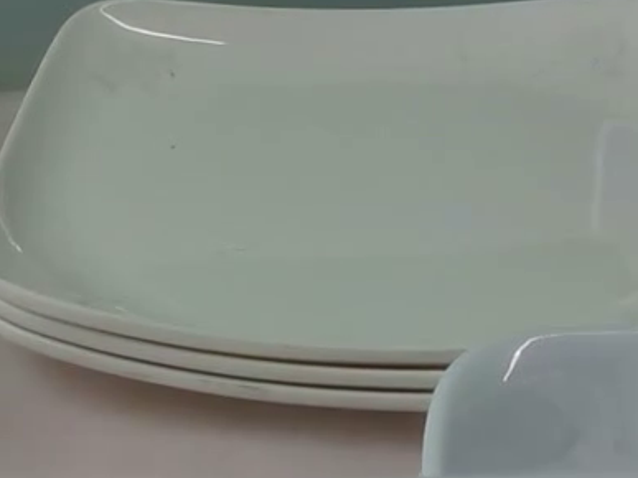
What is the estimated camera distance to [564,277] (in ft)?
1.461

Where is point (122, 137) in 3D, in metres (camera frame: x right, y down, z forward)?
(-0.066, -0.034, 0.503)

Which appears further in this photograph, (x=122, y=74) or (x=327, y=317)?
(x=122, y=74)

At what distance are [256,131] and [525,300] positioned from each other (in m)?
0.129

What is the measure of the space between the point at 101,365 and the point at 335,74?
0.660 feet

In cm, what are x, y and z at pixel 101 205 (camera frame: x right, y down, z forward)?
(-6.8, -1.1, 46.3)

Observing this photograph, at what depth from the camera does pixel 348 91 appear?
54.7cm

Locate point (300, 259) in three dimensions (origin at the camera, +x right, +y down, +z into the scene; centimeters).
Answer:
(-0.5, 0.6, 45.0)

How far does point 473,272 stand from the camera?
0.446m

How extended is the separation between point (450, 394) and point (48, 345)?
0.139 meters

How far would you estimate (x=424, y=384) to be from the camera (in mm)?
382

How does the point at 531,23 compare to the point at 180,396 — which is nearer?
the point at 180,396

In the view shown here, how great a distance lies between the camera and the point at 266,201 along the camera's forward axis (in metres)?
0.477

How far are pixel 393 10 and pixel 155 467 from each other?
0.838 feet

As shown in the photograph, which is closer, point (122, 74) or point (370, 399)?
point (370, 399)

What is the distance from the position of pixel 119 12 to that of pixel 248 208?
0.129 metres

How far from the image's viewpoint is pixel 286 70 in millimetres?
556

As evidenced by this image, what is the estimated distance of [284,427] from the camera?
0.397 m

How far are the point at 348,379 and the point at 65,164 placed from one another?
144 millimetres

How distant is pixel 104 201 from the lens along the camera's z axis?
1.526ft

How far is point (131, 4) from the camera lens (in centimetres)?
56.9
